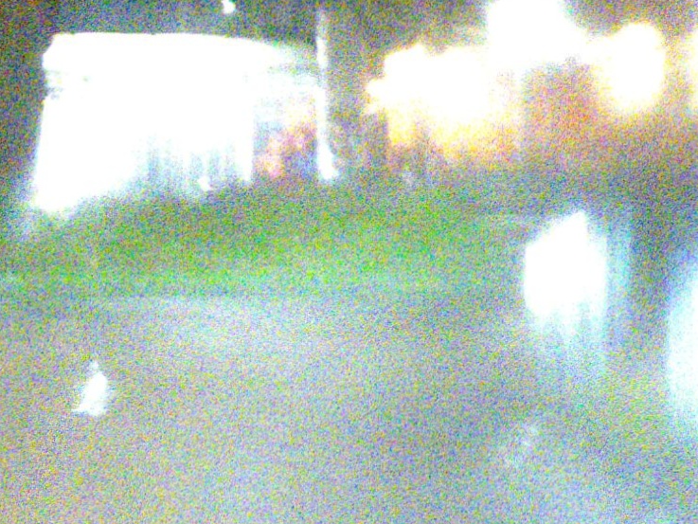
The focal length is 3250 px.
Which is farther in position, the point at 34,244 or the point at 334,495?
the point at 34,244

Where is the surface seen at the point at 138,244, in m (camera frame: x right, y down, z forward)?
(-2.07, -0.16, 31.99)

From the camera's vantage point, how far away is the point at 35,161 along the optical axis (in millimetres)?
31935

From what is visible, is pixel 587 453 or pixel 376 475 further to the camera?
pixel 587 453

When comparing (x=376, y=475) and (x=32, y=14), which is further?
(x=32, y=14)

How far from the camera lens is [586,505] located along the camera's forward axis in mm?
13593

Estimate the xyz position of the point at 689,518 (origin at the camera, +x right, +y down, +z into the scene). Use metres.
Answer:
(1.39, 1.04, 13.28)

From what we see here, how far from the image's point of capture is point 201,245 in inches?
1260

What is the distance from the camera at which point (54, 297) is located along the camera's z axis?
31.4m

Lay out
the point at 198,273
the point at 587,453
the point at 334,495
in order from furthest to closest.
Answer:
1. the point at 198,273
2. the point at 587,453
3. the point at 334,495

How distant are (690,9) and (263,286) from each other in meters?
9.29

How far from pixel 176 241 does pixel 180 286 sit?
3.23 feet

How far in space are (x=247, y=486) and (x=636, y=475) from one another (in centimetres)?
202

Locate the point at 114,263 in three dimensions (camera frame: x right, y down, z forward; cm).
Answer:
(-233, 2, 3212)

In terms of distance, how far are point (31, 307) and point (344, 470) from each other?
18016 millimetres

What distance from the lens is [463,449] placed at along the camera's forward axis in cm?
1508

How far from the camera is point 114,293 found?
3184cm

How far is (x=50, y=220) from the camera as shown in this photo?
3203 centimetres

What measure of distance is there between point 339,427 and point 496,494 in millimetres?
3035

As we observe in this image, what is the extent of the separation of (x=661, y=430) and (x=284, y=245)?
649 inches

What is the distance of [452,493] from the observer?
13.6m

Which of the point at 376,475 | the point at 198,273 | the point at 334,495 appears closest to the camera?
the point at 334,495

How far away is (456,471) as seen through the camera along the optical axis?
14689 millimetres
